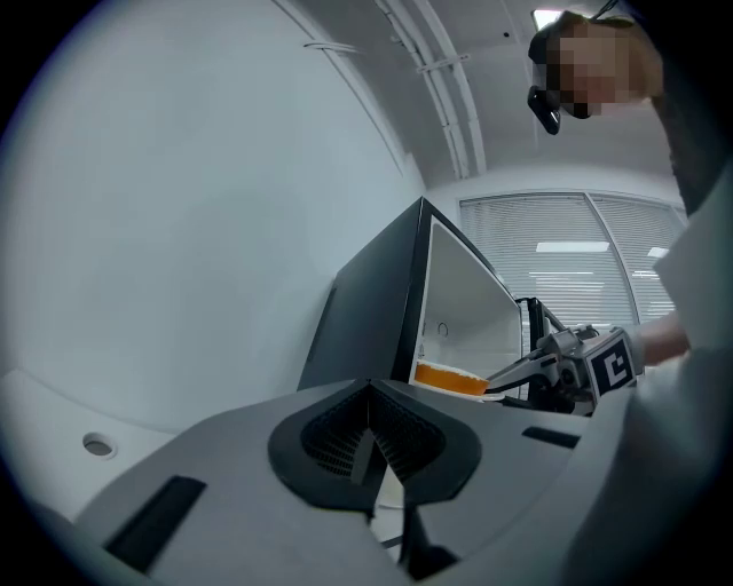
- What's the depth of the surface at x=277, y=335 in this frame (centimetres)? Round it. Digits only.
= 36
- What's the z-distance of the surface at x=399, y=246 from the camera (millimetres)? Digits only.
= 228
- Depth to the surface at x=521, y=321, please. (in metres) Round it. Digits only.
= 0.36
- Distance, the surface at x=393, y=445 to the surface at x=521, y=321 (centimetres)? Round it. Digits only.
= 48
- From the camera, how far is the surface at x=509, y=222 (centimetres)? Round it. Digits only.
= 101
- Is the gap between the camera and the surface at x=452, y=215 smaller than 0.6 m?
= No
